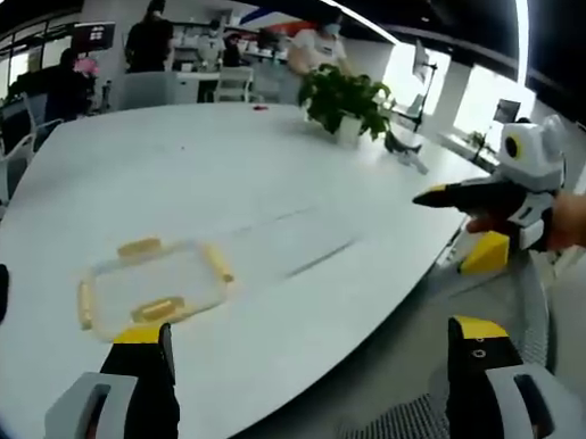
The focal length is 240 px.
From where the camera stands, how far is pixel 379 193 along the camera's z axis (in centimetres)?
58.0

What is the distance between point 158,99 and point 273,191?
123.9 cm

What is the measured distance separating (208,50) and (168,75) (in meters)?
2.589

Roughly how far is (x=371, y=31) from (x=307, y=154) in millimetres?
6199

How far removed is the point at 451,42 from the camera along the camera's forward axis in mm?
3294

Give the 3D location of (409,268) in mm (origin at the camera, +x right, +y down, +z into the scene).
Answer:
(193, 85, 367)

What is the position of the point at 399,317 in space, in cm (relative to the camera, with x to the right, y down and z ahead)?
(14.7, 13.9, 29.4)

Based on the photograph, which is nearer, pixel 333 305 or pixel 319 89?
pixel 333 305

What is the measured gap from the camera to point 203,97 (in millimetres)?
2660

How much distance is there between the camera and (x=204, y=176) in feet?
1.564

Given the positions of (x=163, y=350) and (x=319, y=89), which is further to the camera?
(x=319, y=89)

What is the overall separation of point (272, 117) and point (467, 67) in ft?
18.182

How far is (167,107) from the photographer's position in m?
0.930

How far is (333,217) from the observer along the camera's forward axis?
0.450m

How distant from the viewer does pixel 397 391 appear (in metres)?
0.171

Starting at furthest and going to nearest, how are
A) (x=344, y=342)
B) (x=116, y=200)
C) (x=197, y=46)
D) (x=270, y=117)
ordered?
1. (x=197, y=46)
2. (x=270, y=117)
3. (x=116, y=200)
4. (x=344, y=342)

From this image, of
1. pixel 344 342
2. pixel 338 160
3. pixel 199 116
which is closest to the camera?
pixel 344 342

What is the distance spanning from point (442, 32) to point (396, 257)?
565.8 cm

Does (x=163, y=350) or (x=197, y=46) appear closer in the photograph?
(x=163, y=350)

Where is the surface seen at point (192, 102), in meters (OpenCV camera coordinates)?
(-1.248, -1.402, 2.527)

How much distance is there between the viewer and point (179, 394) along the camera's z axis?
0.529 feet

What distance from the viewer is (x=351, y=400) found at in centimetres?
18.0

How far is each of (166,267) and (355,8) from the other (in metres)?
5.908
